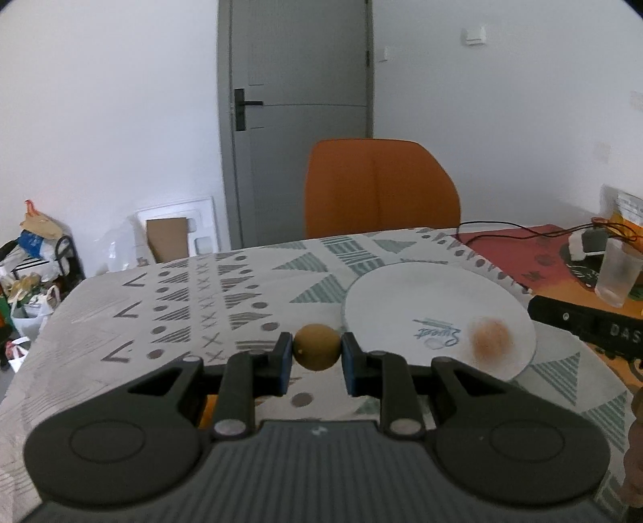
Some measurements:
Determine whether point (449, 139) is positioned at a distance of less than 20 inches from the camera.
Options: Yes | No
No
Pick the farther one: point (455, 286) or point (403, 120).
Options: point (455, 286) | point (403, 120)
point (403, 120)
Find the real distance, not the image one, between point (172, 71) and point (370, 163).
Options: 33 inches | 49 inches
49 inches
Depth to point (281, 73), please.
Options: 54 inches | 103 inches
54 inches
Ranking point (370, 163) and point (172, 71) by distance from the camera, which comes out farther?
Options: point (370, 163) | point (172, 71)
point (172, 71)
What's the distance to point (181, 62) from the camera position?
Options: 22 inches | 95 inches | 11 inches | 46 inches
46 inches
